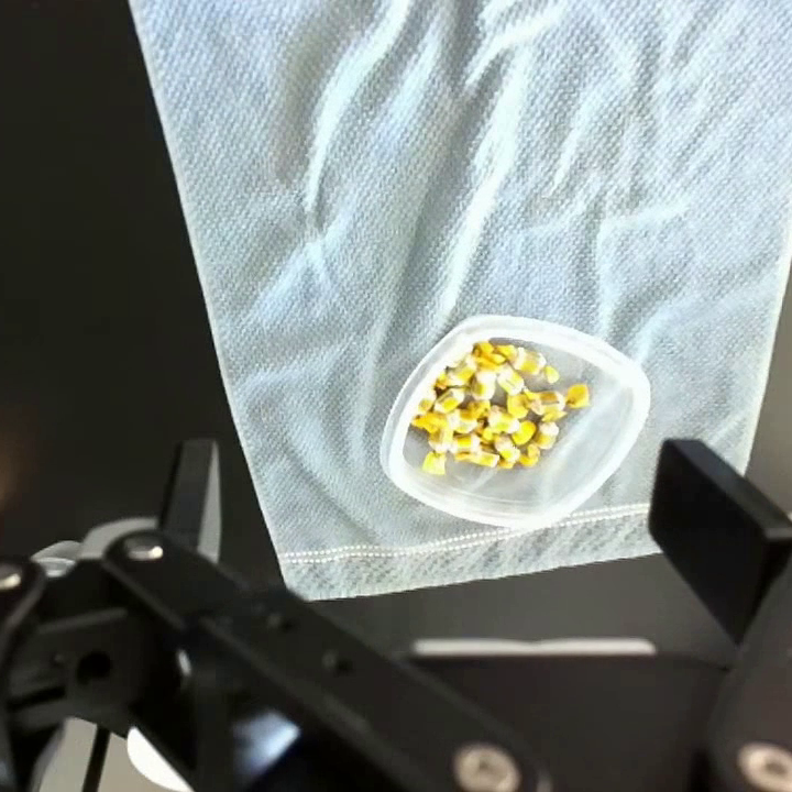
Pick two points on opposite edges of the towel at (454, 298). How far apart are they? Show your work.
True size ≈ 42.1 cm
Opposite edges: (206, 298), (781, 298)
Apparent size = 781 - 206 = 575 px
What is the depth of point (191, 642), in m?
0.095
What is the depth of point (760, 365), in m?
0.626
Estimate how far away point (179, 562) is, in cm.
11.3
